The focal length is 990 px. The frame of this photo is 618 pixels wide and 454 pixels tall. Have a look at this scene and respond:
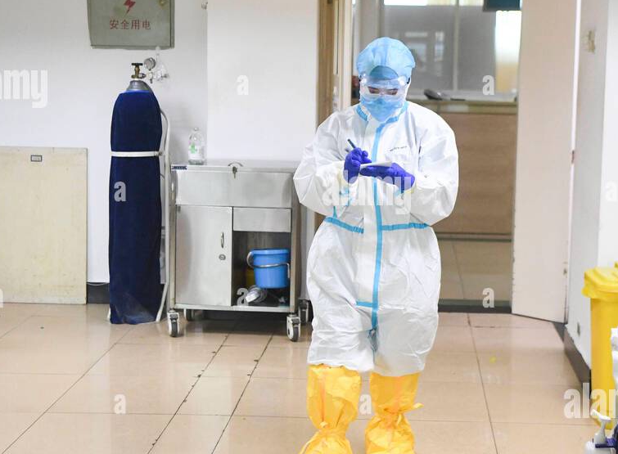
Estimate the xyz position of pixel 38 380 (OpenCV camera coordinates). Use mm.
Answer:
(-1203, 685, 4501)

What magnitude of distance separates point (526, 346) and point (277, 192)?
5.01 ft

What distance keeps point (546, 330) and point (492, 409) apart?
4.68ft

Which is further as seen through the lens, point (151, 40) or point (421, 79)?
point (421, 79)

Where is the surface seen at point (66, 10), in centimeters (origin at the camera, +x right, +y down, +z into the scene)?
(-141, -127, 590)

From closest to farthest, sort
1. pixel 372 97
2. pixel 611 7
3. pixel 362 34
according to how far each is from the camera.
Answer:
pixel 372 97, pixel 611 7, pixel 362 34

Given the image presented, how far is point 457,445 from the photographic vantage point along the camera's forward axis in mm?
3725

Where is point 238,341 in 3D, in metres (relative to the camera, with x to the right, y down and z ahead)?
(-0.37, 0.60, 5.24)

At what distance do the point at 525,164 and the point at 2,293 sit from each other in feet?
10.4

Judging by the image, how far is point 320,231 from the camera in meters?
3.46

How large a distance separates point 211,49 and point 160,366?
1824 millimetres

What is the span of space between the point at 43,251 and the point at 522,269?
2826 millimetres

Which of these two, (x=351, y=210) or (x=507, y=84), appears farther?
(x=507, y=84)

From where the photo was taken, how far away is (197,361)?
15.9 ft

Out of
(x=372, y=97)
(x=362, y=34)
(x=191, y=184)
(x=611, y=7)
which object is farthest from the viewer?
(x=362, y=34)

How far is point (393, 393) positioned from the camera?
11.5ft

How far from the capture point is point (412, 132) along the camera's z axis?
3.45 m

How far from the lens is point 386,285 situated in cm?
334

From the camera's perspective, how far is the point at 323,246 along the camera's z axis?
3.39 meters

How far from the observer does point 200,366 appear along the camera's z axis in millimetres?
4746

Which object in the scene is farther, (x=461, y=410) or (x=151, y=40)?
(x=151, y=40)

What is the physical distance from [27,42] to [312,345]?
342 cm

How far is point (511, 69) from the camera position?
10.6 m
